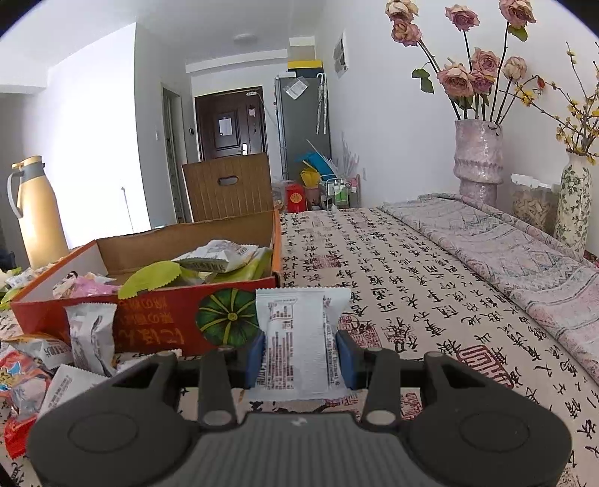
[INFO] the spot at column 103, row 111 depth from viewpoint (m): 2.0
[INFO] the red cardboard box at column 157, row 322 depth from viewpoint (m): 0.2
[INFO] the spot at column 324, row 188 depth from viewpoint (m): 2.1
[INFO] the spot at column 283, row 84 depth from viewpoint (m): 2.5
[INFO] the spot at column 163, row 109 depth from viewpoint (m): 2.8
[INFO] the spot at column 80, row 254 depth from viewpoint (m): 0.3
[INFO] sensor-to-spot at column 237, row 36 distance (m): 2.7
